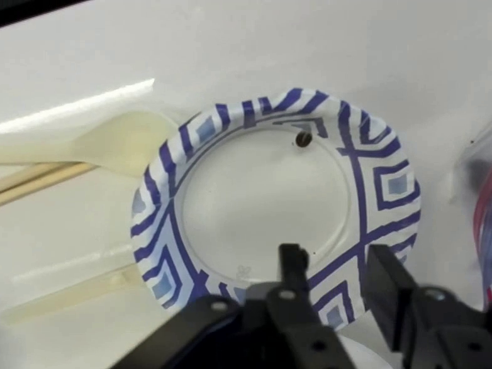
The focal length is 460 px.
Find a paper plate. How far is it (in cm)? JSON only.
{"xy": [244, 192], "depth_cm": 26.2}
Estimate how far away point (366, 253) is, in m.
0.268
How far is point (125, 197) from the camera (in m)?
0.257
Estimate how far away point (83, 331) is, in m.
0.298
